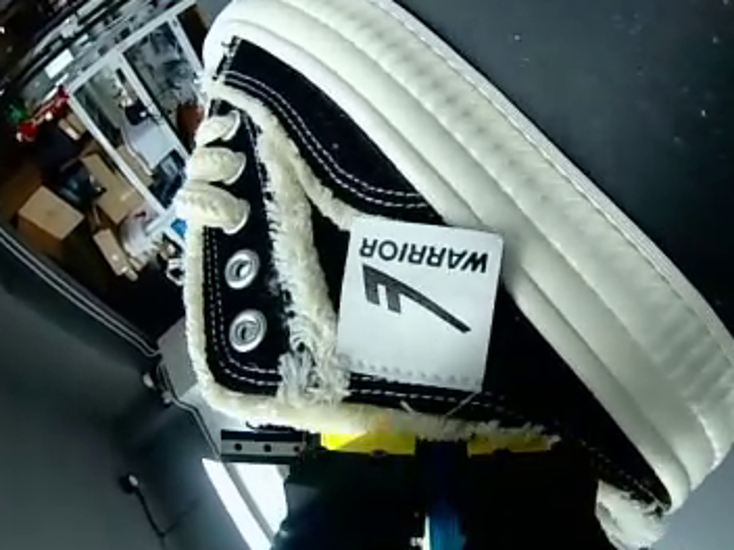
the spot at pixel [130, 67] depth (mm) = 2072
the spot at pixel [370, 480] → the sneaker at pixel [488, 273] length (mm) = 46
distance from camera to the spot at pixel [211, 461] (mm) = 3111
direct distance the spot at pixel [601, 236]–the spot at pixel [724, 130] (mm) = 38
